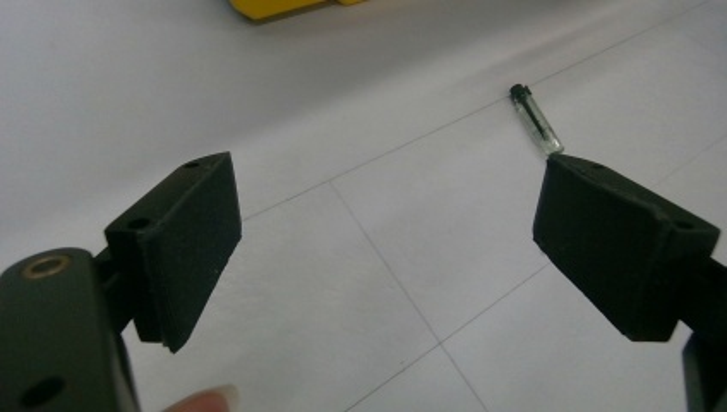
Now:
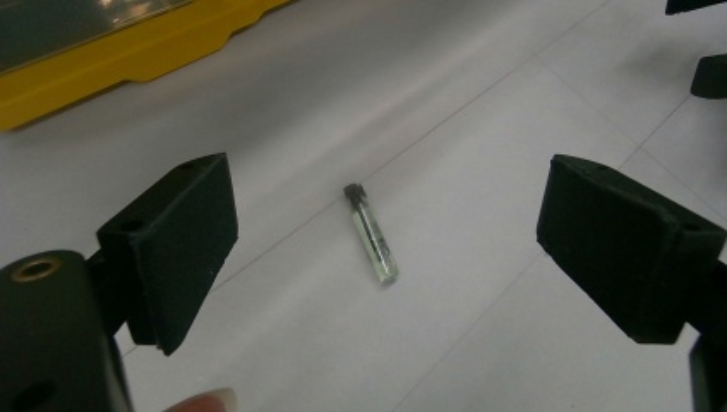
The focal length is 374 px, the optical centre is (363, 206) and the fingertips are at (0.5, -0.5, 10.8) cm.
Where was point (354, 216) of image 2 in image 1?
[519, 110]
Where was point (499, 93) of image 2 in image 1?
[637, 44]
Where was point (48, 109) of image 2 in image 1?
[286, 7]
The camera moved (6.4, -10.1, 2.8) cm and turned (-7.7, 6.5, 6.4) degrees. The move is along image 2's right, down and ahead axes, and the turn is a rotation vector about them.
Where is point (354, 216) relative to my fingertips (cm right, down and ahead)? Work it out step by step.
Match in image 1: (519, 110)
Lens distortion: small
With the camera's turn undone = (519, 110) rotated by (7.7, -6.5, -6.4) degrees = (463, 44)
Disparity in y = 44 - 216 = -172 px
Pixels from centre = 44 - 206 = -162 px
Depth = (focal length × move down - pixels from centre × move ahead) / disparity = (374 × (-10.1) - (-162) × 2.8) / (-172) = (-3777.4 - (-453.6)) / (-172) = -3323.8 / (-172) = 19.3 cm
Right of the camera = (x - centre x) × depth / focal length = (354 - 363) × 19.3 / 374 = -0.5 cm
Down from the camera = (y - centre y) × depth / focal length = (216 - 206) × 19.3 / 374 = 0.5 cm
From the fingertips = (right, down, depth) - fingertips = (-0.5, 0.5, 19.3) - (0.5, -0.5, 10.8) = (-1.0, 1.0, 8.5) cm
If I closed now, would that point be between the fingertips? no
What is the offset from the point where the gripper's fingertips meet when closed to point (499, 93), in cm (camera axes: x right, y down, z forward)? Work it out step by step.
Match in image 1: (637, 44)
Lens distortion: small
With the camera's turn undone = (637, 44) rotated by (7.7, -6.5, -6.4) degrees = (572, -33)
Disparity in y = -33 - 93 = -126 px
Pixels from centre = -33 - 206 = -239 px
Depth = (focal length × move down - pixels from centre × move ahead) / disparity = (374 × (-10.1) - (-239) × 2.8) / (-126) = (-3777.4 - (-669.2)) / (-126) = -3108.2 / (-126) = 24.7 cm
Right of the camera = (x - centre x) × depth / focal length = (499 - 363) × 24.7 / 374 = 9.0 cm
Down from the camera = (y - centre y) × depth / focal length = (93 - 206) × 24.7 / 374 = -7.5 cm
From the fingertips = (right, down, depth) - fingertips = (9.0, -7.5, 24.7) - (0.5, -0.5, 10.8) = (8.5, -7.0, 13.9) cm
If I closed now, would that point be between the fingertips? no
